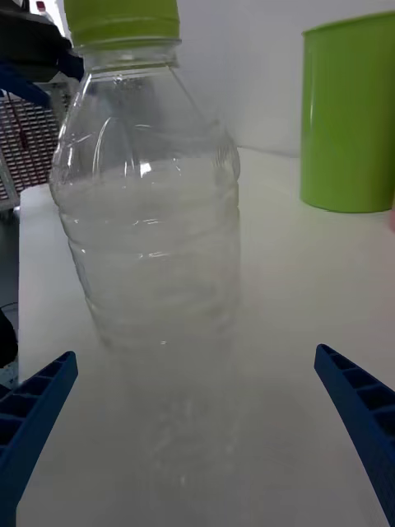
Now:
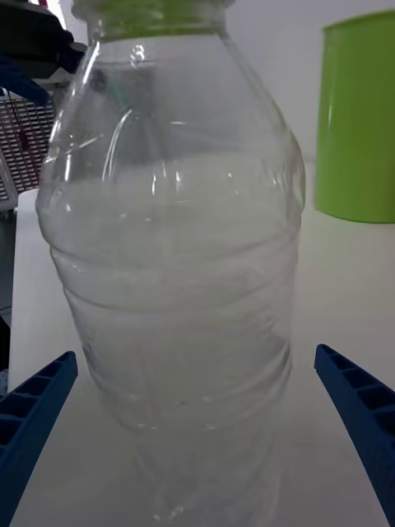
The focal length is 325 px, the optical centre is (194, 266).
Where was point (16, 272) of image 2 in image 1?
[21, 263]
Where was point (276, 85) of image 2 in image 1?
[267, 83]
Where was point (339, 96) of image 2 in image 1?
[319, 96]
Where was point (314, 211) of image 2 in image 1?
[301, 203]
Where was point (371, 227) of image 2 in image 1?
[352, 217]
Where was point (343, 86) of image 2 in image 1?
[323, 86]
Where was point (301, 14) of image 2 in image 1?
[289, 15]
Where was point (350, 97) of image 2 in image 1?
[329, 96]
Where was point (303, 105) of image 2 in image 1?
[293, 103]
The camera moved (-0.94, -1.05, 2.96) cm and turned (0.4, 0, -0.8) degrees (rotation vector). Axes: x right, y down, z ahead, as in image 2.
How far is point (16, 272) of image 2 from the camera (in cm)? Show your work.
Same point in image 1: (21, 263)
Lens distortion: small
With the camera's turn undone = (21, 263) rotated by (-0.4, 0, 0.8) degrees = (21, 263)
Parallax in y = 263 - 272 = -9 px, too small to triangulate
Depth ≈ 38.2 cm
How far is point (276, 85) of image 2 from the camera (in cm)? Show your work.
Same point in image 1: (267, 83)
Lens distortion: small
With the camera's turn undone = (267, 83) rotated by (-0.4, 0, 0.8) degrees = (269, 87)
Parallax in x = 269 - 276 = -7 px, too small to triangulate
Depth ≈ 75.0 cm
